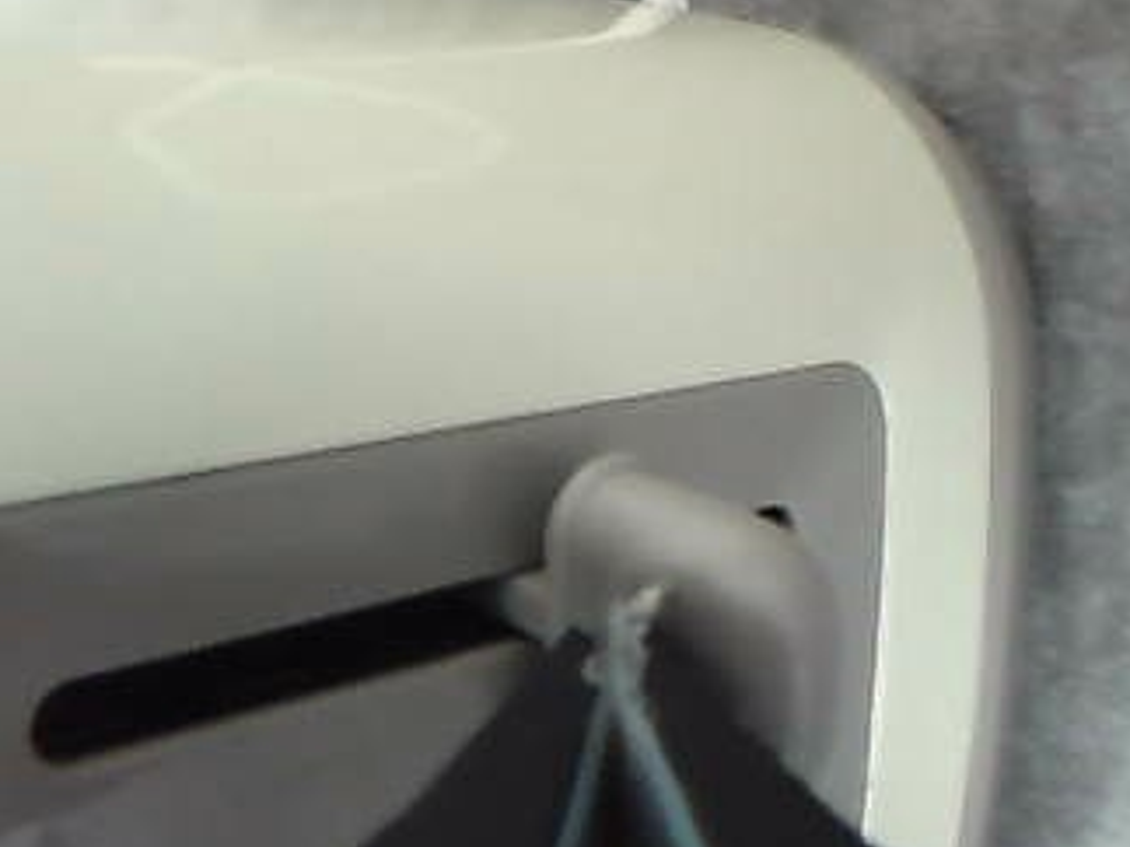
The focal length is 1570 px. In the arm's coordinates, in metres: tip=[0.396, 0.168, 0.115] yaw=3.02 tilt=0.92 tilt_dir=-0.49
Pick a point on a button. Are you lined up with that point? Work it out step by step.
Button: at (676, 554)
Where the gripper would land, going straight down: (815, 692)
Offset right in the picture ≈ -0.009 m
Offset up in the picture ≈ 0.012 m
Picture right, in the arm's axes = (cos(yaw), sin(yaw)) = (cos(3.02), sin(3.02)) = (-0.993, 0.121)
Picture up, in the arm's axes = (-sin(yaw), cos(yaw)) = (-0.121, -0.993)
Move = offset right × picture right + offset up × picture up = -0.009 × (-0.993, 0.121) + 0.012 × (-0.121, -0.993) = (0.007, -0.013) m
New position = tip + move = (0.396, 0.168) + (0.007, -0.013) = (0.403, 0.155) m
Length of the move = √(0.007² + (-0.013)²) = 0.015 m
Lined up (within 0.02 m)? 0.015 < 0.02, so yes
